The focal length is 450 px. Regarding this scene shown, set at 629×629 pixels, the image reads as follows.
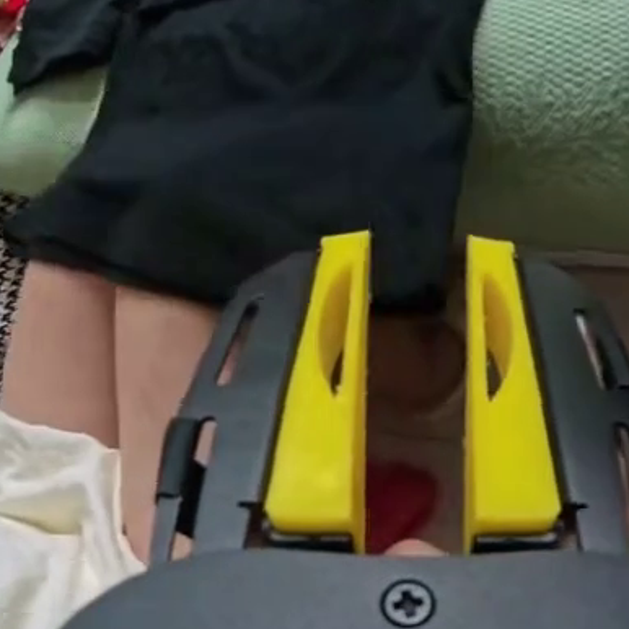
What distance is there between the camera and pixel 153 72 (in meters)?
0.450

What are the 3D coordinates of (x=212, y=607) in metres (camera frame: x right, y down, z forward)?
(-0.014, 0.037, 0.052)

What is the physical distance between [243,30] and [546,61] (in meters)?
0.286

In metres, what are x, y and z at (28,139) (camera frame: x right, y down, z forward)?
(-0.441, -0.238, 0.592)

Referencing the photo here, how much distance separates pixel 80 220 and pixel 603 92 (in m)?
0.421

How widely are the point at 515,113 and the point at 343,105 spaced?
0.131 metres

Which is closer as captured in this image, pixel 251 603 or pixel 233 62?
pixel 251 603

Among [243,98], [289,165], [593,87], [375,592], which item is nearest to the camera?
[375,592]

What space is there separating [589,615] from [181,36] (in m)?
0.549

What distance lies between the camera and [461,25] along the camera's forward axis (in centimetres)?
26.1

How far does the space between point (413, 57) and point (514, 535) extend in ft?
1.042

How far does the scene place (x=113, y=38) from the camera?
19.41 inches

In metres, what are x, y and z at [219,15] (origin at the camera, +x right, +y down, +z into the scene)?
(-0.115, -0.302, 0.411)

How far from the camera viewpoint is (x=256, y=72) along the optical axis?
14.51 inches

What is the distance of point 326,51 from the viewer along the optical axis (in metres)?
0.331

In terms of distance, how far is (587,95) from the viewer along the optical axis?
23.4 cm

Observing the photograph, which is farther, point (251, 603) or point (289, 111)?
point (289, 111)

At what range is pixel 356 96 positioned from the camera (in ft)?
1.037

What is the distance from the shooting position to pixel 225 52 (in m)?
0.392

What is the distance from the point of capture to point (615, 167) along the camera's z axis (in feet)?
0.794

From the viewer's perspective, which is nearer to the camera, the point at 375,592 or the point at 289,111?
the point at 375,592

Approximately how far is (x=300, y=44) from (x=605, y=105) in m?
0.252

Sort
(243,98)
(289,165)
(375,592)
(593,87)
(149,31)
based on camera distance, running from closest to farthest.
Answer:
(375,592) < (593,87) < (289,165) < (243,98) < (149,31)
